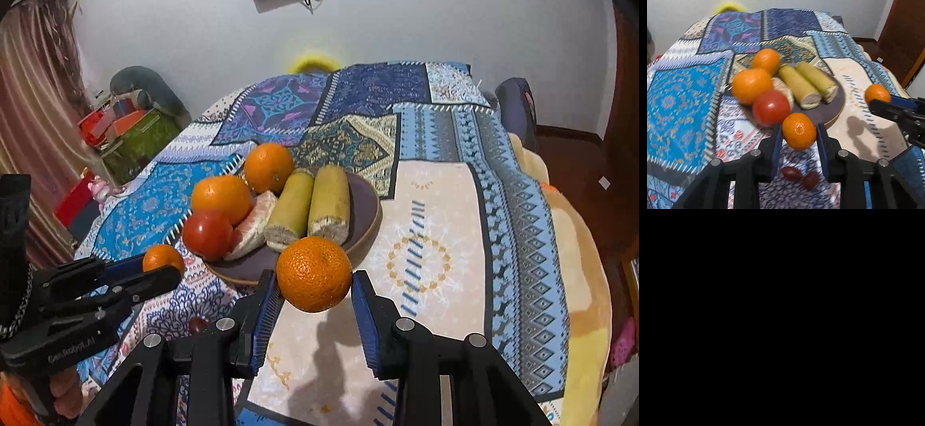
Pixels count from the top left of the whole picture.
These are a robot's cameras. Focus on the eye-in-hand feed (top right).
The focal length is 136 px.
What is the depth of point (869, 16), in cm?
150.9
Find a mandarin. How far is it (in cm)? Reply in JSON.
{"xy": [799, 131], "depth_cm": 10.4}
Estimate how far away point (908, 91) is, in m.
1.021
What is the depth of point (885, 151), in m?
0.191
